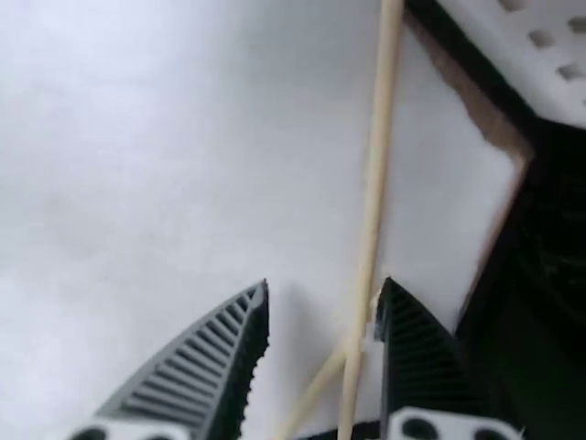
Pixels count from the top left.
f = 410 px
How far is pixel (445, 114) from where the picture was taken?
11.4 cm

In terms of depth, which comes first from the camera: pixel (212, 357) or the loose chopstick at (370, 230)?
pixel (212, 357)

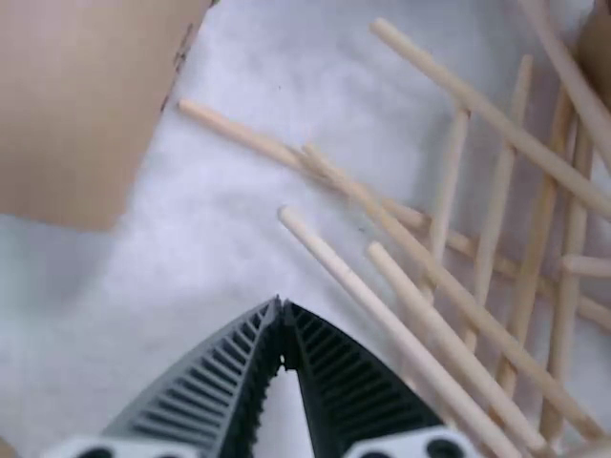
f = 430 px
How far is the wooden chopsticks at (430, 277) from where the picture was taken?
13.4 cm

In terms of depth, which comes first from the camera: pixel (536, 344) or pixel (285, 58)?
pixel (536, 344)

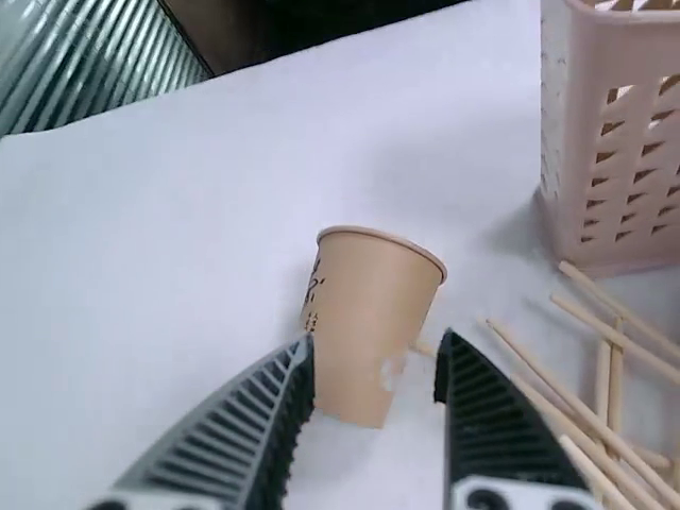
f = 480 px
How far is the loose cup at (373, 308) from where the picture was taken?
22.1 cm

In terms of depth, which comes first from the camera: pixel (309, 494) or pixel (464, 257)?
pixel (309, 494)

